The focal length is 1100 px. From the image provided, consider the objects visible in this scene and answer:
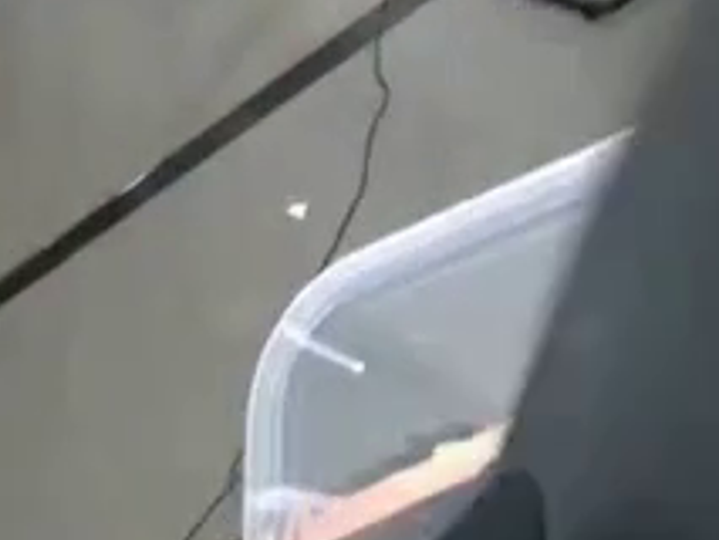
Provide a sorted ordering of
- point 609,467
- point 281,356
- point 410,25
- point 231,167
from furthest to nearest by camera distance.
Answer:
point 231,167 → point 410,25 → point 281,356 → point 609,467

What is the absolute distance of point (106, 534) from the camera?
1.883 m

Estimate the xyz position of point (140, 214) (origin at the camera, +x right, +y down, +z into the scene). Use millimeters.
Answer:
(-417, -106, 2201)

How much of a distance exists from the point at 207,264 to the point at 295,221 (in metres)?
0.210

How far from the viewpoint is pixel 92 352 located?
2.125 metres

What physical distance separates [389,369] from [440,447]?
2.5 centimetres

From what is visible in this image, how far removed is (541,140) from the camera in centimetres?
157.4

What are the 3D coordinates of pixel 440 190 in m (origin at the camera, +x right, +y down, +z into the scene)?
(0.128, -0.120, 1.672)

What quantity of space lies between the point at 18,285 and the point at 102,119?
0.394 metres

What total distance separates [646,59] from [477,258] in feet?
4.386

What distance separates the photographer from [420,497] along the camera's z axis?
10.30 inches

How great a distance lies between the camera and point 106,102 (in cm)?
245.9

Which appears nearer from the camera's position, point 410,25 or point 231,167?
point 410,25

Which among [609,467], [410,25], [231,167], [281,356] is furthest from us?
[231,167]

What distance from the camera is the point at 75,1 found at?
8.975 ft

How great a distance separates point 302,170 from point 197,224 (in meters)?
0.259

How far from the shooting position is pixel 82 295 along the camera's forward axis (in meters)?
2.229

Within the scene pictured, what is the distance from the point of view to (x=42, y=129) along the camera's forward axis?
2597 millimetres

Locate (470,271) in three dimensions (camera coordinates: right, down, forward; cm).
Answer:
(2.7, 0.0, 25.5)

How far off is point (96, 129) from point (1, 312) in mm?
435

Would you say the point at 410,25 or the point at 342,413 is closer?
the point at 342,413

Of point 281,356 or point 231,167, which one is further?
point 231,167

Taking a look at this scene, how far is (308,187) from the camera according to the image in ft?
6.180
